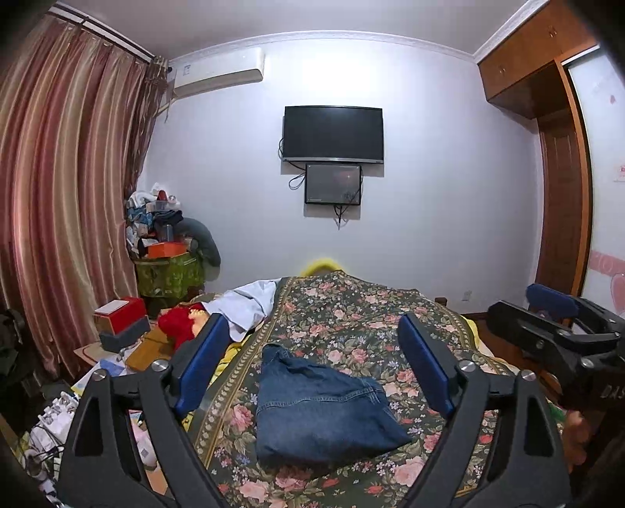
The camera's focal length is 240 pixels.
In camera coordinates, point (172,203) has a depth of 156.8 centimeters.
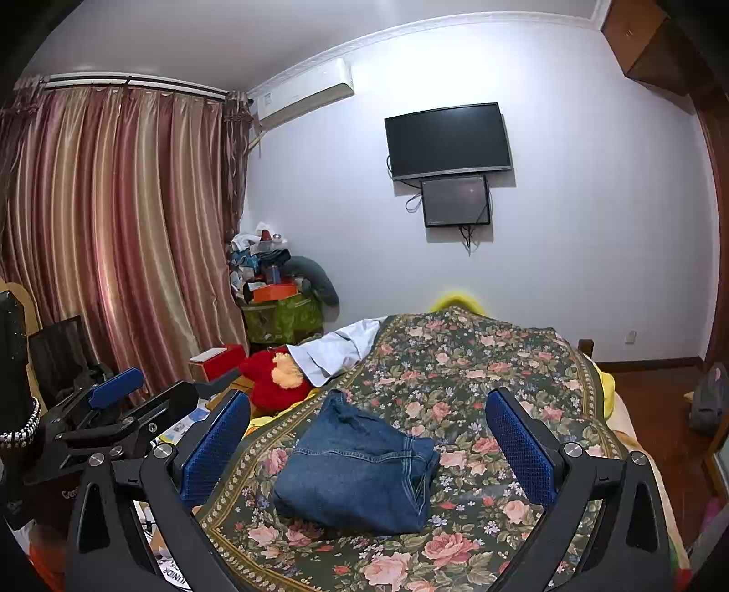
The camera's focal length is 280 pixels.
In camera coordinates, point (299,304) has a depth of 189.4 centimeters.
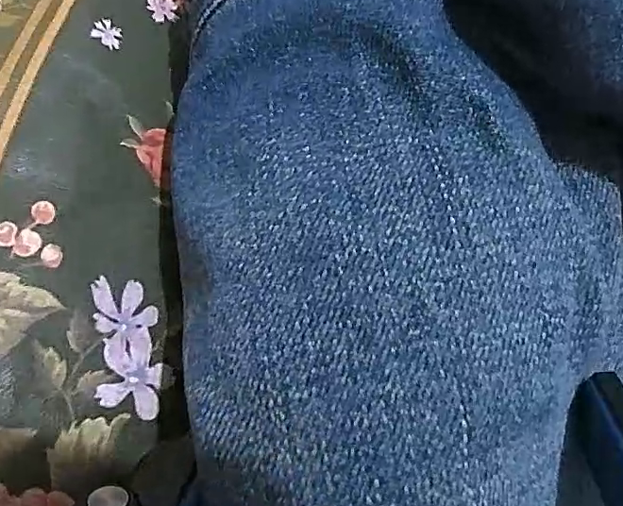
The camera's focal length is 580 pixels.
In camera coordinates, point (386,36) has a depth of 10.4 centimeters.
